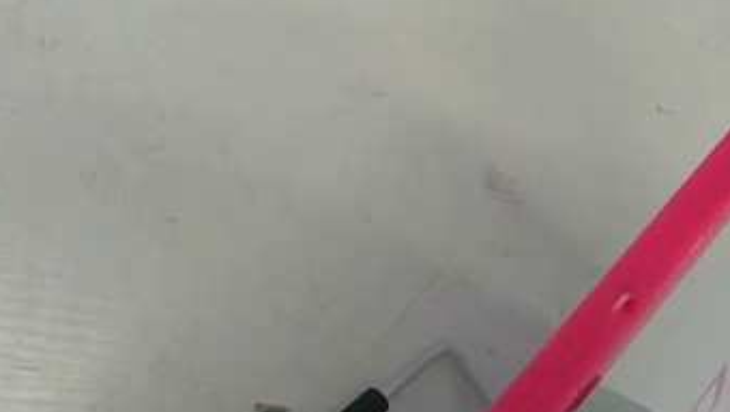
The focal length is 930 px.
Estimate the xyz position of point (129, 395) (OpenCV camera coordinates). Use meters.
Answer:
(-0.072, 0.059, 0.296)

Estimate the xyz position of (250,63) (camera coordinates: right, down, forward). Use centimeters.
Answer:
(-3.8, -4.8, 34.3)

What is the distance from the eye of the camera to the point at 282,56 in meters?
0.349

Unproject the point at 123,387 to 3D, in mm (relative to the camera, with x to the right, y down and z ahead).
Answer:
(-74, 57, 296)

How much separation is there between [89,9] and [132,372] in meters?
0.117

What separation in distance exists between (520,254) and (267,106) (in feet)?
0.372

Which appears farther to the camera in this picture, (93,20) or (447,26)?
(447,26)

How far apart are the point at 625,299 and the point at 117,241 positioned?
23.5 centimetres

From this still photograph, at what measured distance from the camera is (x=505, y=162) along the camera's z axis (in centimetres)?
37.9

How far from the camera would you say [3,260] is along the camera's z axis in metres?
0.292

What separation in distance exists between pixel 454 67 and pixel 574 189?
72 mm

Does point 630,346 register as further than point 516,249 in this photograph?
No

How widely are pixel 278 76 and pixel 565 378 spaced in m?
0.266

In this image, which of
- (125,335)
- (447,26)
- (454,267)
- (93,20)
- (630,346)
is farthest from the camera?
(447,26)

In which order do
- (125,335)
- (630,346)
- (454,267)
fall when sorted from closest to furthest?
1. (630,346)
2. (125,335)
3. (454,267)

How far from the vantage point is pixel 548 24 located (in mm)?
407

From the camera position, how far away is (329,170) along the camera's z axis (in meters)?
0.345

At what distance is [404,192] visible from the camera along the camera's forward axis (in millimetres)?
356

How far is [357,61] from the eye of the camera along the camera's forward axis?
1.185ft

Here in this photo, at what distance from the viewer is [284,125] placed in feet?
1.122

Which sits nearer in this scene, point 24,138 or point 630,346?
point 630,346

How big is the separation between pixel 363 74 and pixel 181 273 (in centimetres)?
10.4

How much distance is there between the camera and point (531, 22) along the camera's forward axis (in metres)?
0.403
